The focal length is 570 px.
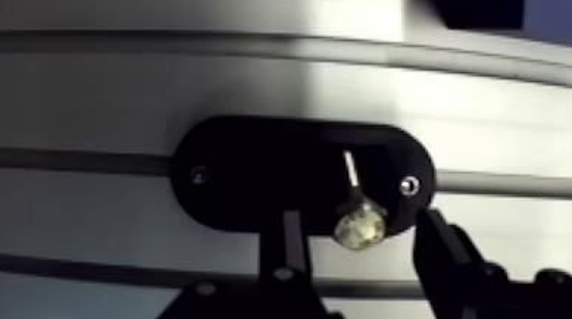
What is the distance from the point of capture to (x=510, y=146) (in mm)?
227

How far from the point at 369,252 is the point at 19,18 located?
0.177 meters

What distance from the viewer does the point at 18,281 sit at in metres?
0.234

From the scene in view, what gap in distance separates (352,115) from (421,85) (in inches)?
1.20

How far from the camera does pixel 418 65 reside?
8.84 inches

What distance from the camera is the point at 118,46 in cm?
21.9

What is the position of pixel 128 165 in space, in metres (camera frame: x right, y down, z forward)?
(-0.065, 0.002, 0.229)

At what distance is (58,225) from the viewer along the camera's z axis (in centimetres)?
22.9

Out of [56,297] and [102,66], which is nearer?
[102,66]

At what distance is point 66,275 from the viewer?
238 millimetres

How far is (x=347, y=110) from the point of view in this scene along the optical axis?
0.729 feet

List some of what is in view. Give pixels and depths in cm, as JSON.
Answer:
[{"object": "counter", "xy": [11, 87], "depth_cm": 21.5}, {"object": "bolt", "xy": [359, 227], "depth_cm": 18.0}, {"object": "black oval holder", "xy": [261, 168], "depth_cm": 21.4}]

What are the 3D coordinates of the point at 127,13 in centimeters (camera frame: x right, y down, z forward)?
(-6.2, -5.8, 21.1)

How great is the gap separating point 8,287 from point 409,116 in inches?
7.65

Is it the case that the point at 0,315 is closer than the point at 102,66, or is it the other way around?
the point at 102,66

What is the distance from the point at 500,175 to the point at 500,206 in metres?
0.014

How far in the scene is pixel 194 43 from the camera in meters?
0.220
